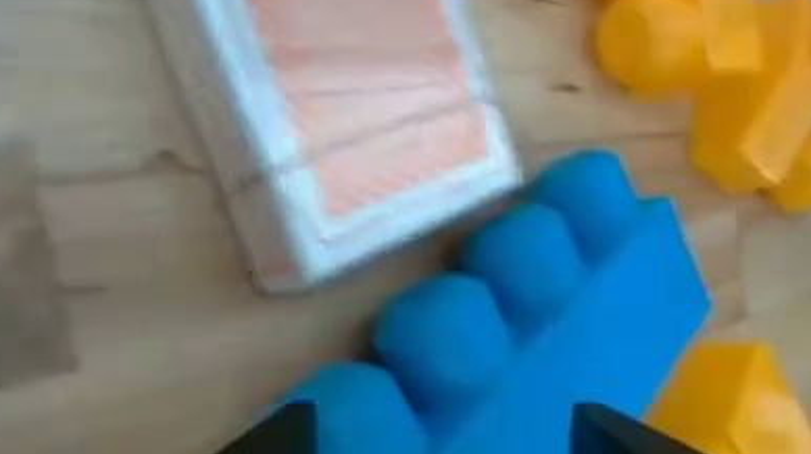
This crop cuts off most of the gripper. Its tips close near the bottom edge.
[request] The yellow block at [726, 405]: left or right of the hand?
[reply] Looks like right.
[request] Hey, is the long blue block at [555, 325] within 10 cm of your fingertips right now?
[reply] yes
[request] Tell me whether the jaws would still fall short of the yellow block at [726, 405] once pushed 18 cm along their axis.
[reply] no
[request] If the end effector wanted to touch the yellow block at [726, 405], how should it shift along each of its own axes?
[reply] It's 9.3 cm right, 4.0 cm down and 8.8 cm forward in the gripper's frame.
